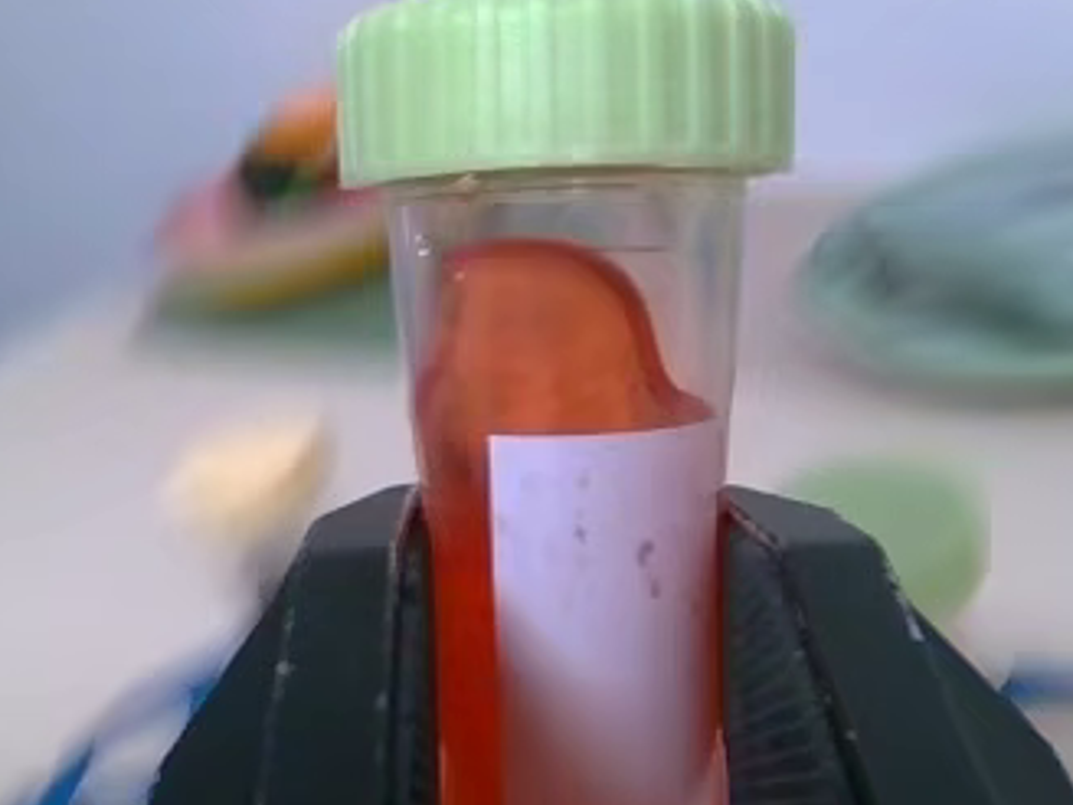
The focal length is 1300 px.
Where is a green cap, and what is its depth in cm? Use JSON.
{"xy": [521, 76], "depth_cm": 8.0}
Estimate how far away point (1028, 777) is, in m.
0.068
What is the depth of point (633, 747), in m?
0.097
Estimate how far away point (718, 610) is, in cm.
10.0
